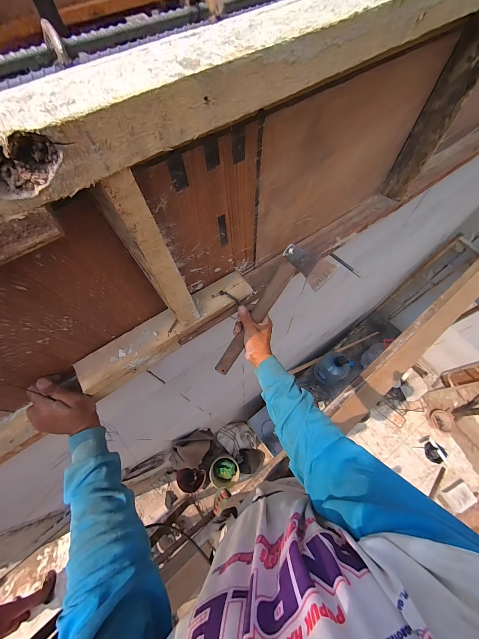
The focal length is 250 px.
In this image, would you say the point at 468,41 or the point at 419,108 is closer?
the point at 468,41

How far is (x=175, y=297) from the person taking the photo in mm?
370

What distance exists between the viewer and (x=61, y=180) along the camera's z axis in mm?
175

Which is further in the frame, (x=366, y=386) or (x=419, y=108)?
(x=366, y=386)

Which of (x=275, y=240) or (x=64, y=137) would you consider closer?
(x=64, y=137)

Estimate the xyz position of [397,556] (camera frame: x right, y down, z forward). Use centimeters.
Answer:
(13.7, 20.5, 21.2)

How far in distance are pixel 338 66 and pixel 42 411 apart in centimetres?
57.1

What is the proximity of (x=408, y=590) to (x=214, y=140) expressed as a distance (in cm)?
45.3

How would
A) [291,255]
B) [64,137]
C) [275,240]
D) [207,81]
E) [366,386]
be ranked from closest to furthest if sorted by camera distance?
[64,137] → [207,81] → [291,255] → [275,240] → [366,386]

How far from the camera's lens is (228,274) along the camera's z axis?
50.1 centimetres

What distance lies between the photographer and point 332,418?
4.469 feet

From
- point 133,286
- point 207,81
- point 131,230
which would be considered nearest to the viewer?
point 207,81

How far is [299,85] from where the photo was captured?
9.00 inches

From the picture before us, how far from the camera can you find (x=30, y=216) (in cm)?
17.9

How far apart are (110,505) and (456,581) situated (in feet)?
1.35

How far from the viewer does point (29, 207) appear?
6.90 inches

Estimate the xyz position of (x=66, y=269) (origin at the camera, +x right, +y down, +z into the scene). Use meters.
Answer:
(-0.206, -0.060, 0.293)

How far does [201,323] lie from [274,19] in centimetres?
38.5

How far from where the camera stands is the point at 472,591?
0.17m

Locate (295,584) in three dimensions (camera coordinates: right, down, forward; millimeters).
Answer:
(52, 242, 225)

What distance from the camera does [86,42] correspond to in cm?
25.0

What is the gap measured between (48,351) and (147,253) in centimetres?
24.5

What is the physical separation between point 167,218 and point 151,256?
0.239 feet
